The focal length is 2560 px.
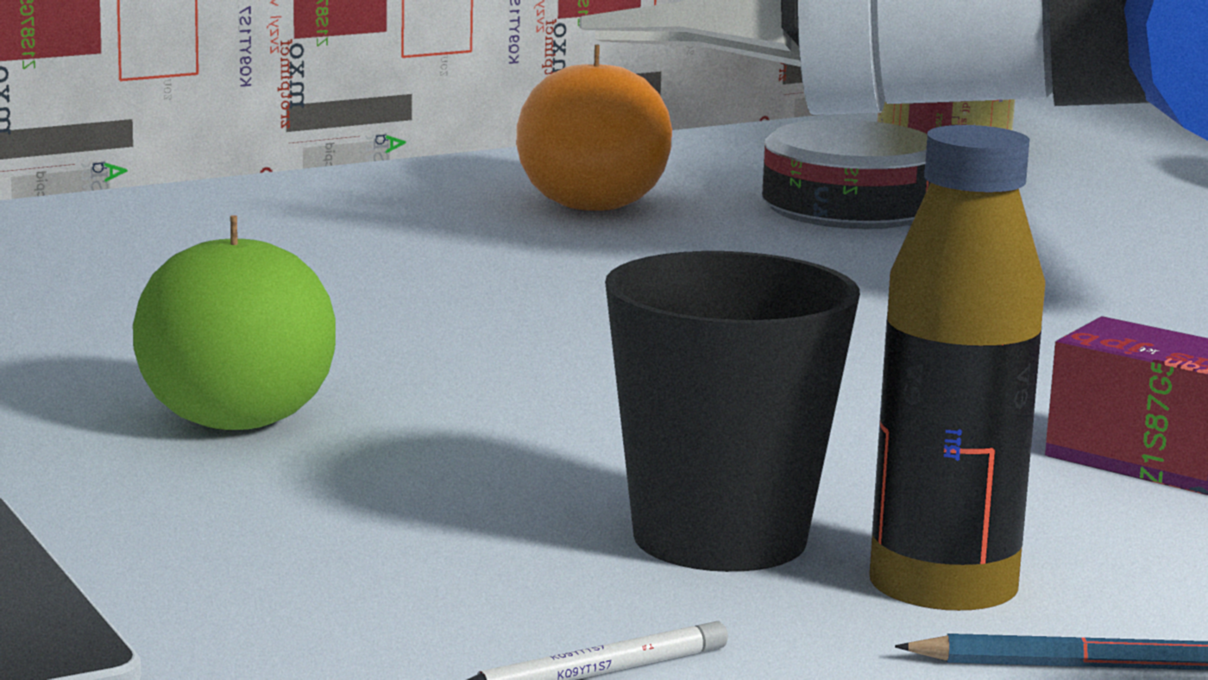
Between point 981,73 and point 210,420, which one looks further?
point 981,73

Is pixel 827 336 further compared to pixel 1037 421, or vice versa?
pixel 1037 421

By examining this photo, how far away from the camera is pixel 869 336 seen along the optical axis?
3.411 feet

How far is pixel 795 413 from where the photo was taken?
781 millimetres

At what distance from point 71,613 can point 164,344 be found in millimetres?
165

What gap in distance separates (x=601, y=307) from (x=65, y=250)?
0.798ft

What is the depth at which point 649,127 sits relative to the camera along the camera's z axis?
1187mm

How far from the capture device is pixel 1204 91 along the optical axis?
97.2cm

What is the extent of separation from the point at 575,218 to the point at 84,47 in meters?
0.396

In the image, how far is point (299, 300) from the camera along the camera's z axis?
2.904 ft

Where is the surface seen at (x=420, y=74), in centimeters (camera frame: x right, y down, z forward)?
(-11.3, -16.3, 157.3)

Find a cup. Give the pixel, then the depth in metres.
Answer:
(726, 400), 0.773 metres

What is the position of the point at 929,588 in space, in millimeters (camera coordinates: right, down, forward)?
(99, 75, 774)

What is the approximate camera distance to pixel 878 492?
0.783 metres

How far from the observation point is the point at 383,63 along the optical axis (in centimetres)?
155.8

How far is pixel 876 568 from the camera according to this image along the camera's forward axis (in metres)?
0.789

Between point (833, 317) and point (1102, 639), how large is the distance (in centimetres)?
12.5

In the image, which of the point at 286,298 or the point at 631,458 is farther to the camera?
the point at 286,298
